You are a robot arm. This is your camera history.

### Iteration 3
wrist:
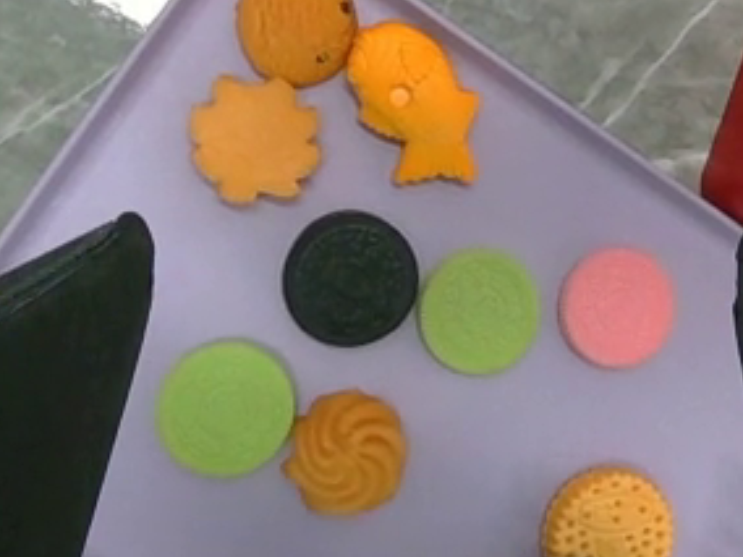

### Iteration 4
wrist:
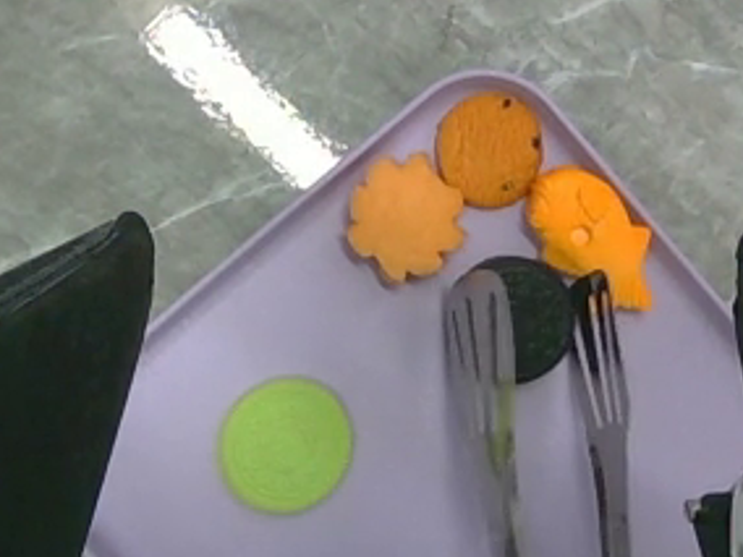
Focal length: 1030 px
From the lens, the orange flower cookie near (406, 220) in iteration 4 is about 14 inches away.
